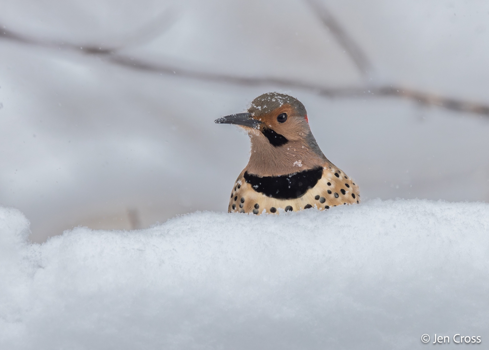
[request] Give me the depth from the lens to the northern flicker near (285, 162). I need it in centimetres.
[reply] 42.3 cm
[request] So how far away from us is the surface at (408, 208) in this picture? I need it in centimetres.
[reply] 31.9 cm
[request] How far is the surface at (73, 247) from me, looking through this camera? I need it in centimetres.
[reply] 29.8 cm
